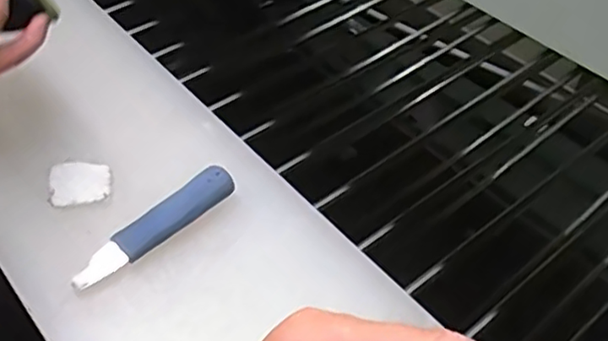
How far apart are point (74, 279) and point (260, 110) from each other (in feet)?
1.03

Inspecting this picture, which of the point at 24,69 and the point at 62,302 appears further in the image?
the point at 24,69

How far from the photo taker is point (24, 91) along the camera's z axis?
647 millimetres

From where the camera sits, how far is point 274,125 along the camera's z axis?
28.58 inches

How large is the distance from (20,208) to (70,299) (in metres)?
0.10

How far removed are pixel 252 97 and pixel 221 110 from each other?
0.134ft

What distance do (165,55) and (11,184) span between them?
333 mm

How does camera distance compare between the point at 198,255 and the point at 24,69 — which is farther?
the point at 24,69

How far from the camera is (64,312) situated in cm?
48.9

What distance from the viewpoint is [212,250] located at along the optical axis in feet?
1.76

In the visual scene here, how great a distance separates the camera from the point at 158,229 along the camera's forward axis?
1.750 feet

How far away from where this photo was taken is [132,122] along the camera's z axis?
0.63 metres

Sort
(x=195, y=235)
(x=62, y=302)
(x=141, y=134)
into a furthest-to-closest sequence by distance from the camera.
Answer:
(x=141, y=134) → (x=195, y=235) → (x=62, y=302)

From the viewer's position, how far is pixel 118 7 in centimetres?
88.2

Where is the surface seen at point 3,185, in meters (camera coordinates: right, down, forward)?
(-0.256, 0.013, 0.537)

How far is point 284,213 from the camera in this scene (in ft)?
1.83

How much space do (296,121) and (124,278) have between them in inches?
11.60

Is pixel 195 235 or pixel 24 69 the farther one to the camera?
pixel 24 69

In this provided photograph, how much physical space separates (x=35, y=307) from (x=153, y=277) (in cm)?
9.1

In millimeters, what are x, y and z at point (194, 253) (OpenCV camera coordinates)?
(-93, 71, 536)

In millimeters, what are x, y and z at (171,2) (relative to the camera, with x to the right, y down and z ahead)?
(-182, -229, 861)

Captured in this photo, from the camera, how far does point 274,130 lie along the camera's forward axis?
72.2 centimetres

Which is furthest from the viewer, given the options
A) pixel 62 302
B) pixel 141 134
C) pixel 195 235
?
pixel 141 134
